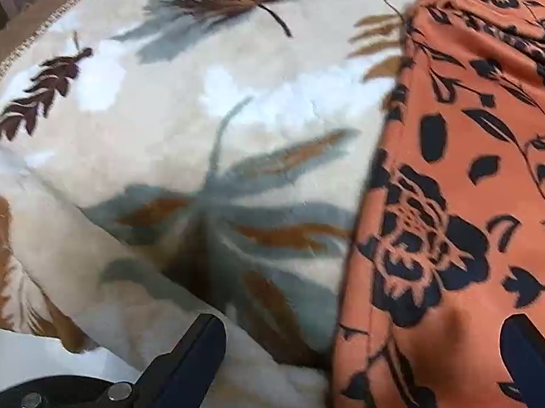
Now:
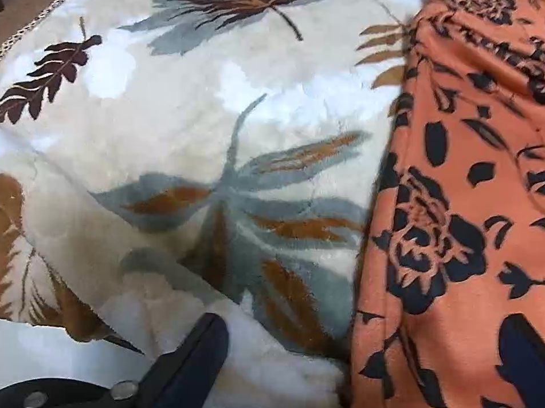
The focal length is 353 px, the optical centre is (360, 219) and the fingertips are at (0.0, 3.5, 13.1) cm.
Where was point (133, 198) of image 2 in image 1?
[119, 210]
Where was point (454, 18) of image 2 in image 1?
[454, 3]
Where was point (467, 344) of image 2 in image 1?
[466, 357]
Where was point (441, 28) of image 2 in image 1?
[440, 14]
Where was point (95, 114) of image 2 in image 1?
[85, 127]
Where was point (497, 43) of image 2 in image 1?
[503, 27]
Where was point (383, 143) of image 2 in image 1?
[373, 140]
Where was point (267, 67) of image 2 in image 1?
[254, 68]
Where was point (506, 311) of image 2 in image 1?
[509, 315]
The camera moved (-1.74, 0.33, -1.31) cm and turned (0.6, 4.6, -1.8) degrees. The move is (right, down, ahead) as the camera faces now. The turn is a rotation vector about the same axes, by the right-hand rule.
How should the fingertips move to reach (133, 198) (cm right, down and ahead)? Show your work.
Same point in image 1: (119, 210)
Lens distortion: too large to triangulate
Depth ≈ 14.4 cm
Right of the camera ≈ -10.9 cm
Down from the camera ≈ -1.0 cm
Offset = (right, down, depth) − fingertips = (-10.9, -1.0, 14.4) − (0.0, 3.5, 13.1) = (-10.9, -4.5, 1.3) cm
Between the fingers? no
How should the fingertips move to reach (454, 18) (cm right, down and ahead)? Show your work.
Same point in image 1: (454, 3)
Lens distortion: too large to triangulate
Depth ≈ 23.9 cm
Right of the camera ≈ 7.4 cm
Down from the camera ≈ -15.9 cm
Offset = (right, down, depth) − fingertips = (7.4, -15.9, 23.9) − (0.0, 3.5, 13.1) = (7.4, -19.4, 10.8) cm
Between the fingers? no
